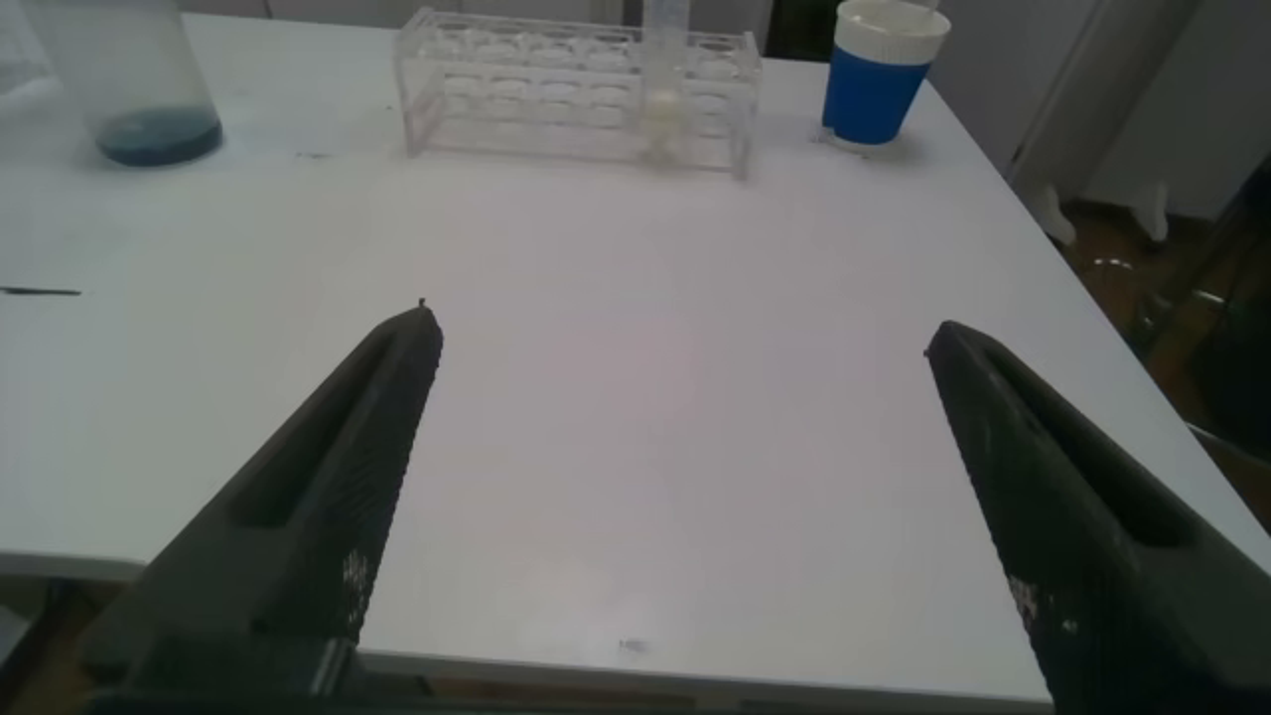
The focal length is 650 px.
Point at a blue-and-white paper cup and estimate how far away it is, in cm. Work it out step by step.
Pixel: (888, 32)
Edges: (831, 68), (920, 81)
Apparent size = √((920 − 831)² + (81 − 68)²) = 90 px
Real size ≈ 6.2 cm
Depth = focal length × real size / apparent size = 650 × 6.2 / 90 = 44.8 cm
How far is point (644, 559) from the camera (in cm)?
24.1
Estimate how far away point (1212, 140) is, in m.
1.604
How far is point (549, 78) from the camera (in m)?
0.439
